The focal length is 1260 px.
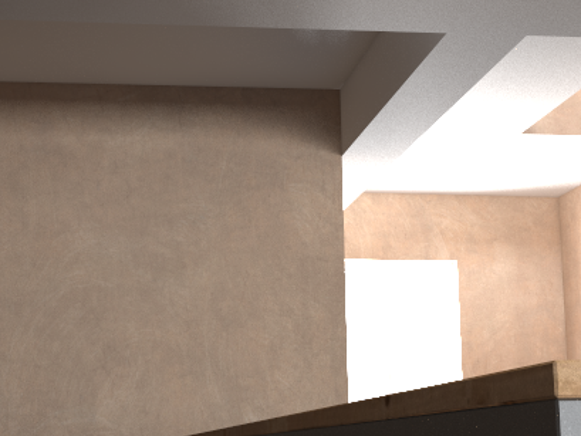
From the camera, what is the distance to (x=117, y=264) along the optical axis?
567cm

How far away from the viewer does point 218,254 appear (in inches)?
226

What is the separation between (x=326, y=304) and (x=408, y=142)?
0.83m

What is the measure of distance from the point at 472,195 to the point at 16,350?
3940 mm

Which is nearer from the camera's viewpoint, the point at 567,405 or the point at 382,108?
the point at 567,405

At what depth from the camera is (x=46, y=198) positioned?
5674 mm

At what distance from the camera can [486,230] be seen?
8507 mm

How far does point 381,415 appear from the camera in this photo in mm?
1253

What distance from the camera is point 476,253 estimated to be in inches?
333

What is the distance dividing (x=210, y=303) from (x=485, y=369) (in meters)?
3.16

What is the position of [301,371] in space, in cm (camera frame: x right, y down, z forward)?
(5, 70, 571)

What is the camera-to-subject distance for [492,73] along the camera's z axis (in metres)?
5.79

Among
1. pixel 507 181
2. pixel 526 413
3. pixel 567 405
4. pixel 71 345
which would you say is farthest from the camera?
pixel 507 181

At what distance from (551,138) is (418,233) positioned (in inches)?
62.8

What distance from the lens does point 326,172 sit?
5904 millimetres

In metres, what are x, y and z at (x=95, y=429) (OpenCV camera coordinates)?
(-0.86, 0.93, 5.52)

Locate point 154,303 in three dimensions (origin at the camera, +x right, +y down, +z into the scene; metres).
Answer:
(-0.62, 0.38, 5.66)

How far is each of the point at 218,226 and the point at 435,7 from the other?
2079 millimetres

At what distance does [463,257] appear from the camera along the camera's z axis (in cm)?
844

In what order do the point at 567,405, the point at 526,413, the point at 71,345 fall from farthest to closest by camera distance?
1. the point at 71,345
2. the point at 526,413
3. the point at 567,405

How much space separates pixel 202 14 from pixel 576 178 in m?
4.60

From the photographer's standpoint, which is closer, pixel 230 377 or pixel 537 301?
pixel 230 377

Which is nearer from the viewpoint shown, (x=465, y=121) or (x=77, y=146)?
(x=77, y=146)
